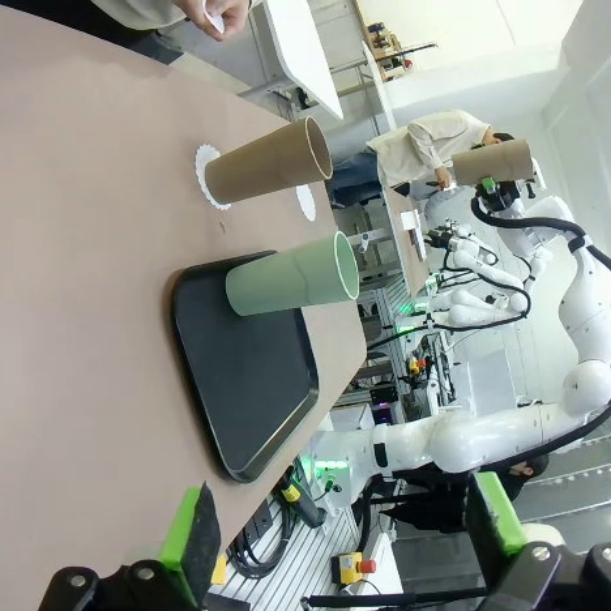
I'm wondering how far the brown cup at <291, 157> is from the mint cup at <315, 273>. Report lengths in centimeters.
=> 14.8
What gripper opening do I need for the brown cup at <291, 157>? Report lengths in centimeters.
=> 7.2
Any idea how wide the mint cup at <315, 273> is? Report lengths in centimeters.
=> 7.2
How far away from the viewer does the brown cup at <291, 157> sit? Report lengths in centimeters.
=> 55.8
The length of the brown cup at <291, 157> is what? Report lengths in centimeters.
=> 16.9
